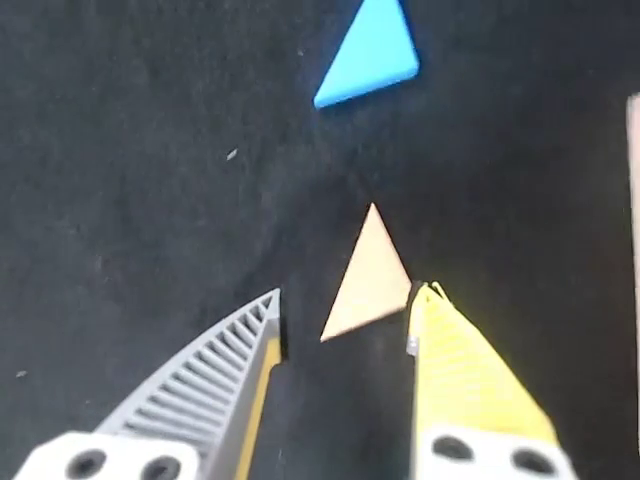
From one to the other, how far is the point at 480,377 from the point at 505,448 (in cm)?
2.1

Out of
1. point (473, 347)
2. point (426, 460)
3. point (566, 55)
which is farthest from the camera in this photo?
point (566, 55)

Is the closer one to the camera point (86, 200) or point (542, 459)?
point (542, 459)

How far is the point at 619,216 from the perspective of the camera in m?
0.146

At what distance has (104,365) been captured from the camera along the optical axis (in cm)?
16.5

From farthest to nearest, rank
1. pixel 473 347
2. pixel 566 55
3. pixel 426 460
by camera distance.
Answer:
1. pixel 566 55
2. pixel 473 347
3. pixel 426 460

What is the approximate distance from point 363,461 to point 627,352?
95 millimetres

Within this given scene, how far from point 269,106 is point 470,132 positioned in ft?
0.218

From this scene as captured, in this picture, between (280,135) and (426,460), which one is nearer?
(426,460)

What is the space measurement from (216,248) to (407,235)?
66mm

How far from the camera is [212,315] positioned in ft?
0.524

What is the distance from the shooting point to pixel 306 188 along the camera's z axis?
15.4 centimetres

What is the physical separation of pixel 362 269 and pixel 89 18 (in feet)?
0.416

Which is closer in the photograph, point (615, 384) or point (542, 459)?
point (542, 459)

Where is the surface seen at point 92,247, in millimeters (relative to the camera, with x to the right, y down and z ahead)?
(-77, 5, 162)

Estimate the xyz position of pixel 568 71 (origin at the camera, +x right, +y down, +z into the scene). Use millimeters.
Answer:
(82, -51, 144)

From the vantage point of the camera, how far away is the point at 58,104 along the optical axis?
159 millimetres

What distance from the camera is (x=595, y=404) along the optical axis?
0.152 m

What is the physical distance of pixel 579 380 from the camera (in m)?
0.152

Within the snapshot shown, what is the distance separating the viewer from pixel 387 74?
0.141 m

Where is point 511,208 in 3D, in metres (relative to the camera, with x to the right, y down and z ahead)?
(0.066, -0.008, 0.149)

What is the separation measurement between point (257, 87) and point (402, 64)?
0.048 metres

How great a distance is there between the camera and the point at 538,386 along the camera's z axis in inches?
6.03
